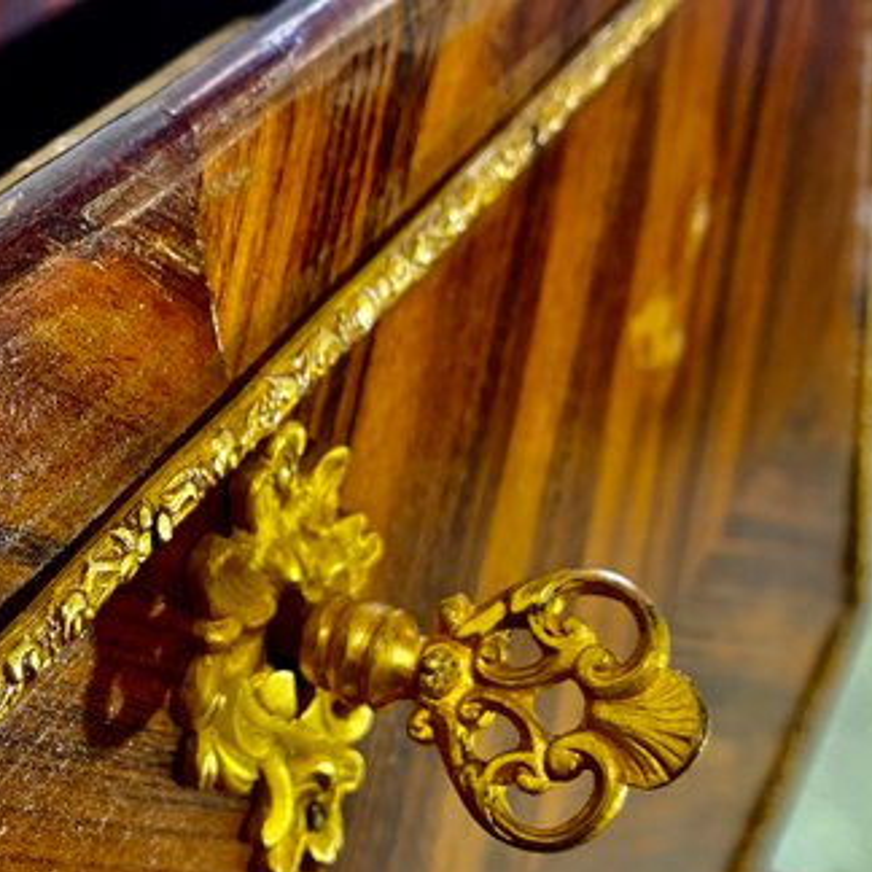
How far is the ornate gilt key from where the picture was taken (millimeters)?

299

